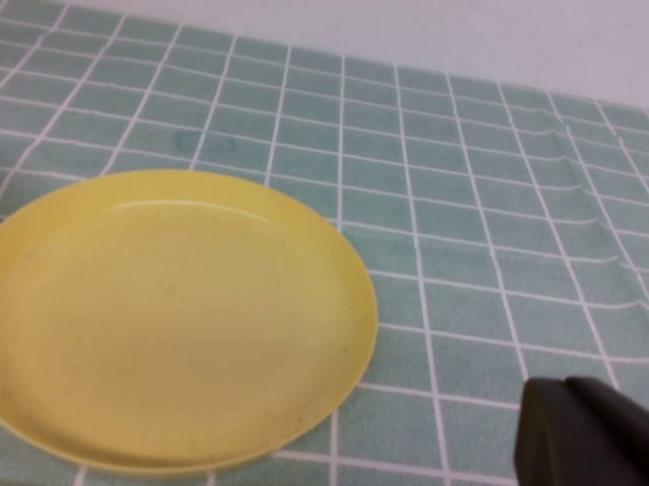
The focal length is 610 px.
Of the surface at (196, 436) and the yellow plate seen at (173, 315), which one is farther from the camera? yellow plate seen at (173, 315)
Of the surface at (421, 19) and the surface at (445, 329), which one is farther from the camera? surface at (421, 19)
Of the surface at (437, 239) and the surface at (493, 338), which one is farther from the camera? surface at (437, 239)
Checking: how far is the surface at (519, 329) from my camera right now (centimeters)? Leave out the unit. 33.6
What depth does the camera see the surface at (555, 294) at (centimeters)? Leave out the unit. 36.2
The yellow plate seen at (173, 315) from the surface at (421, 19), distance (centimeters)? Leave out the unit. 34.7
Estimate how far the surface at (445, 329) lies from the surface at (437, 239) in the physical scene. Report lengths in centimeters. Leave out the unit. 7.3
